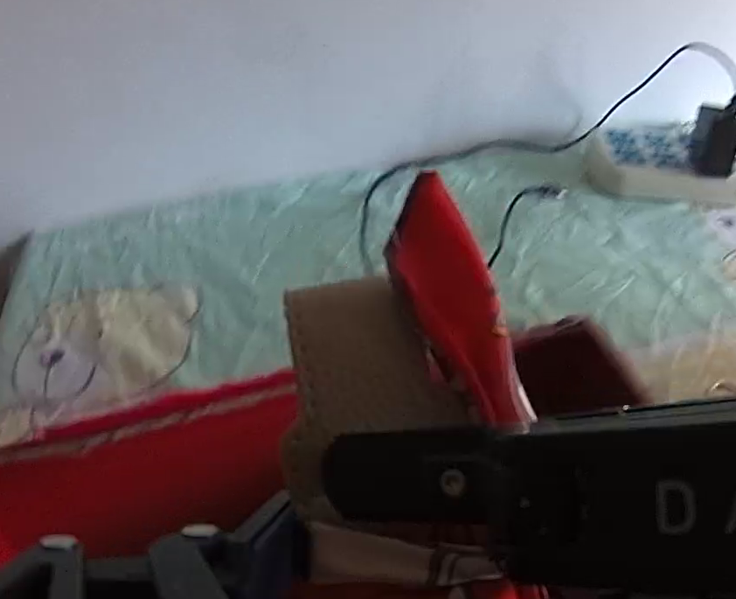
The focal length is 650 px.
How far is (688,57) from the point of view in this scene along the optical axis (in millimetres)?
656

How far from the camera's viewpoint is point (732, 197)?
23.28 inches

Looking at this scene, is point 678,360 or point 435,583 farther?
point 678,360

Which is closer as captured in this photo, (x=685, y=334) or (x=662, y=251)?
(x=685, y=334)

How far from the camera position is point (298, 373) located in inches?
5.47

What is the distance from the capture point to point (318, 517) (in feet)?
0.429

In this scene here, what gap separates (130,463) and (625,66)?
63.9 cm

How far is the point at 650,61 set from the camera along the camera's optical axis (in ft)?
2.136

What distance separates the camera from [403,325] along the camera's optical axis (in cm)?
13.9

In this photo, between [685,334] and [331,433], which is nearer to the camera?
[331,433]

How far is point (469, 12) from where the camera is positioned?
22.72 inches

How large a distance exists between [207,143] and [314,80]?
116 mm

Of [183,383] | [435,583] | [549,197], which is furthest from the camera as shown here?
[549,197]

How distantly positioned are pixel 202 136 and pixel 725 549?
1.955ft

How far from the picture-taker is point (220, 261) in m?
0.543

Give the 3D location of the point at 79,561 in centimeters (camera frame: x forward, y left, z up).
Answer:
(8.9, 4.6, -4.0)

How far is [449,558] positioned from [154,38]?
0.525m

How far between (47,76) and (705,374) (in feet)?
1.956

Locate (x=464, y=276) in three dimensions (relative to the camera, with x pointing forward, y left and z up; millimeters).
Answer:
(135, -20, 5)

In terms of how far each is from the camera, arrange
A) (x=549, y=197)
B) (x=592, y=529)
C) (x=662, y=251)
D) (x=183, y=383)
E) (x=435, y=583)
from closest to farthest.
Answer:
(x=592, y=529)
(x=435, y=583)
(x=183, y=383)
(x=662, y=251)
(x=549, y=197)

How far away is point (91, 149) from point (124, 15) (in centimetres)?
13.2

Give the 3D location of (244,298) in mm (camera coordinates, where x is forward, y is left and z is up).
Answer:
(506, 97, 1)

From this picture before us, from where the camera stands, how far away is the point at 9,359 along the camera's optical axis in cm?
45.8
